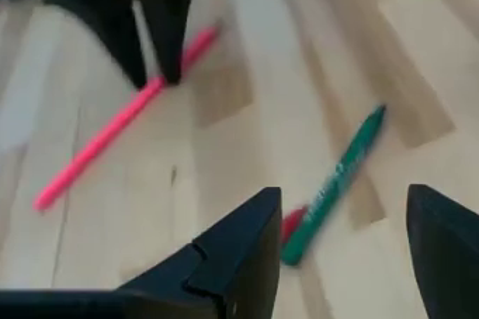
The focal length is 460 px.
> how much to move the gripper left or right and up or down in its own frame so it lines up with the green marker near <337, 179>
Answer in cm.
It's 0.5 cm to the right and 3.8 cm down.
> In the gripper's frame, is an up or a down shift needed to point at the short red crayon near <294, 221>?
It's down in the gripper's frame.
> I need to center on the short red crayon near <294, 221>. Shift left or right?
Left, as far as I can tell.
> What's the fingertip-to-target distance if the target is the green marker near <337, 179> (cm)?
About 10.1 cm.
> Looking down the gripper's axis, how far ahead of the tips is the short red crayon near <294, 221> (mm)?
83 mm along the approach axis.
